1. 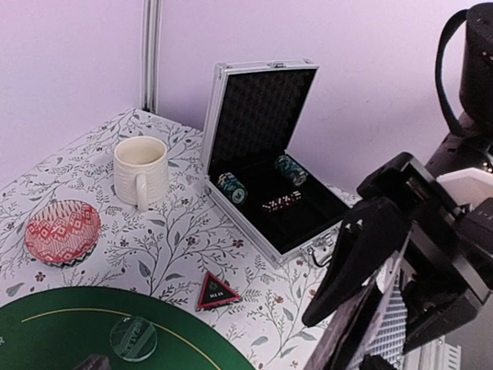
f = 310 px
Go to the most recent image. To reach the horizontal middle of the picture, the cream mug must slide right.
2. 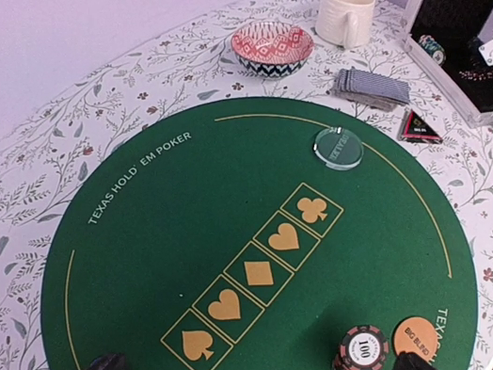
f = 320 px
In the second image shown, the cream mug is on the right.
